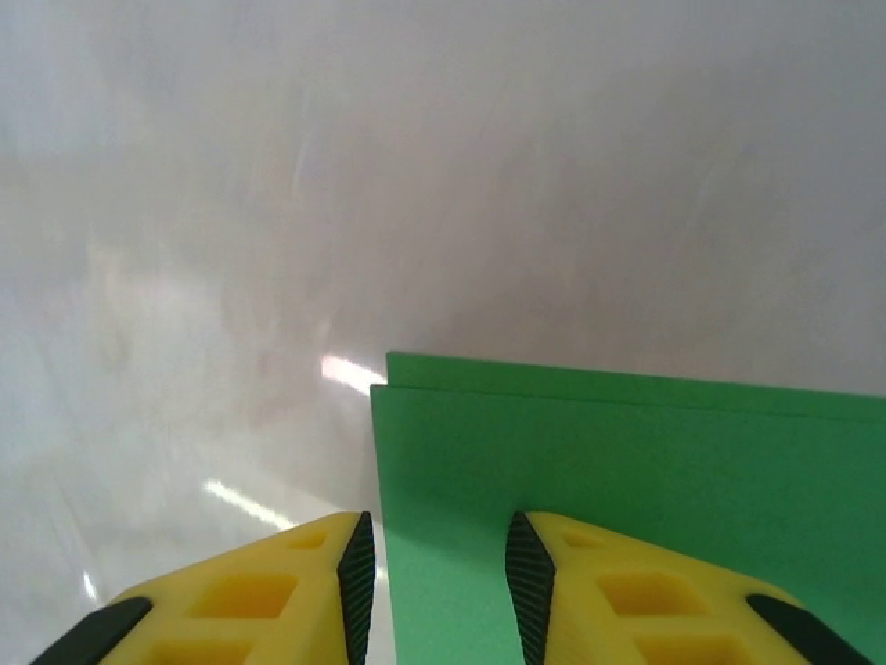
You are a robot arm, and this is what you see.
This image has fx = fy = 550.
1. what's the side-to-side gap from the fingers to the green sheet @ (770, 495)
Right: 4.6cm
